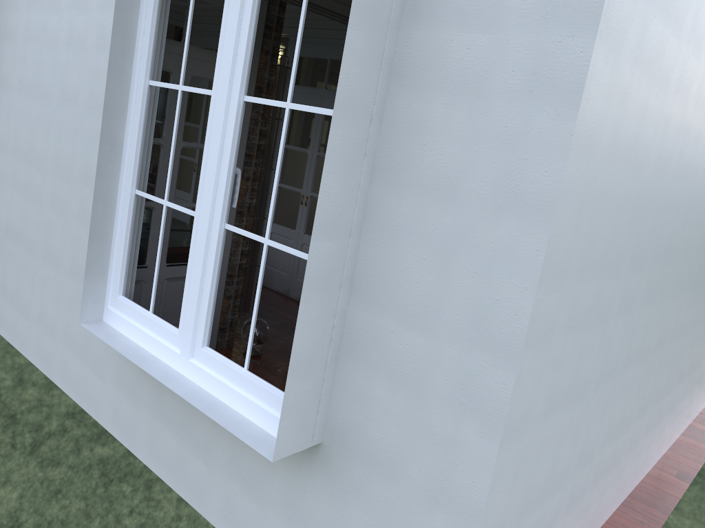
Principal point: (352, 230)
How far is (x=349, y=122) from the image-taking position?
2.07m

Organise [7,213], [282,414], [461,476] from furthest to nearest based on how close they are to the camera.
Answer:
[7,213]
[282,414]
[461,476]

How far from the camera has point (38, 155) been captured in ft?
13.2

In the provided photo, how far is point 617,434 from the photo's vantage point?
3.15 metres

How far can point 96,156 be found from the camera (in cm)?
354

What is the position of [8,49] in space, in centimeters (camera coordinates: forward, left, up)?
(432, 244, 128)

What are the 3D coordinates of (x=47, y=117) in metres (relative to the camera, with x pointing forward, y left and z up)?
(3.94, 1.97, 0.73)

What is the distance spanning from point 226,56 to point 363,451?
5.50ft

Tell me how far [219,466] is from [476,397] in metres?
1.44

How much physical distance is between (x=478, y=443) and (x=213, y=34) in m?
6.65

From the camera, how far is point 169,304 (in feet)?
14.6

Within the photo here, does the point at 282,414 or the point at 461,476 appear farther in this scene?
the point at 282,414

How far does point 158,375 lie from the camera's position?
8.93ft

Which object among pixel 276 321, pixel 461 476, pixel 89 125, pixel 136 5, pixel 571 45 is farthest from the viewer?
pixel 276 321

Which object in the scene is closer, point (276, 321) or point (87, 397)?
point (87, 397)

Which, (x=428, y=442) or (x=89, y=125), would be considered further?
(x=89, y=125)

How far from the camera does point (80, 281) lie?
12.1 feet

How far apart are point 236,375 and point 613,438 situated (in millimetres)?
1952

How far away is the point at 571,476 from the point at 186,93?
3238mm

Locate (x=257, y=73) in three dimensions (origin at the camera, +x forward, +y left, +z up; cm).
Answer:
(455, 71, 117)

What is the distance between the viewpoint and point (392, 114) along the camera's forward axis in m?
2.17

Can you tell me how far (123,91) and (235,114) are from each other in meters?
0.82

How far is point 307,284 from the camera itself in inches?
83.1
